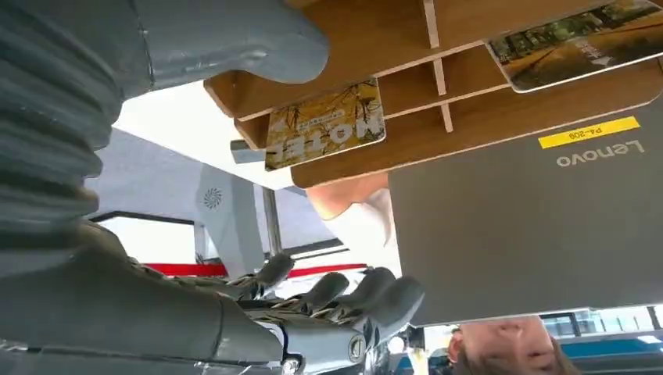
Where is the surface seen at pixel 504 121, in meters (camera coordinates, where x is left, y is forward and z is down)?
(-0.090, 0.176, -0.036)

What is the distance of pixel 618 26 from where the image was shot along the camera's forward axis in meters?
0.120

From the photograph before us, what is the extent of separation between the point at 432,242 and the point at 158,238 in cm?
273.0

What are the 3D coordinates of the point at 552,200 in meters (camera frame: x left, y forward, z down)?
(-0.179, 0.273, 0.008)

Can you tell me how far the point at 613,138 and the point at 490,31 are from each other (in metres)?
0.222

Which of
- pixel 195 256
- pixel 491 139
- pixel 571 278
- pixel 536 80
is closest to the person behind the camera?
pixel 536 80

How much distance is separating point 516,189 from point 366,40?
8.03 inches

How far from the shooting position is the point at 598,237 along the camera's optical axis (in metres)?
0.248

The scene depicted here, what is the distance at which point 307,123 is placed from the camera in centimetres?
15.5

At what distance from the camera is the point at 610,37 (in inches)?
4.67

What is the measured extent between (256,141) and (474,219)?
0.661 feet

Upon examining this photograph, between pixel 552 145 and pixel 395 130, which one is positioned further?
pixel 552 145

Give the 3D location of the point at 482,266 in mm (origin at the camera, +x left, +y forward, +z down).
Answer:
(-121, 271, 61)

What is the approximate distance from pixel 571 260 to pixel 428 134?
0.526ft

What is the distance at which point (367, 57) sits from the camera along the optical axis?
15.5cm

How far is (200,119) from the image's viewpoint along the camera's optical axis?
40.1 cm

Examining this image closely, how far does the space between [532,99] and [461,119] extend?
36 millimetres

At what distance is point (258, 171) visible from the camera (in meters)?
0.599

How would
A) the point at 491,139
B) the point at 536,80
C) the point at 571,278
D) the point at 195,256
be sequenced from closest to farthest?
the point at 536,80 < the point at 491,139 < the point at 571,278 < the point at 195,256

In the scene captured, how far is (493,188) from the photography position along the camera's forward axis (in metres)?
0.297

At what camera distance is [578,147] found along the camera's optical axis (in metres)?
0.285

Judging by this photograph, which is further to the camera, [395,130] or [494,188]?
[494,188]
